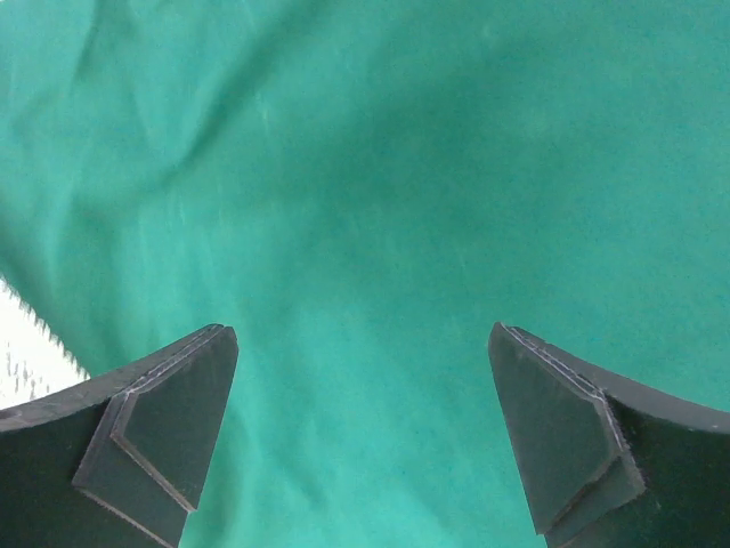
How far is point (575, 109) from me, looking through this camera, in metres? approximately 0.199 metres
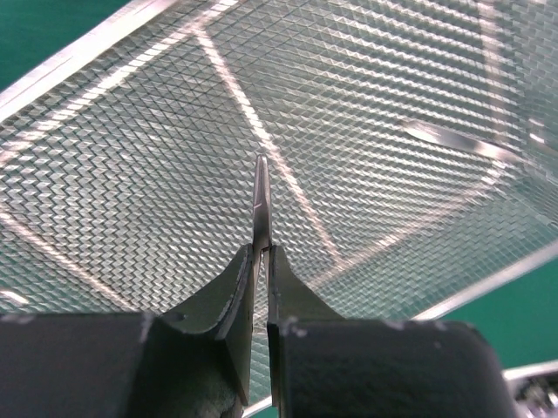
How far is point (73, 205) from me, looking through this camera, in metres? approximately 0.210 metres
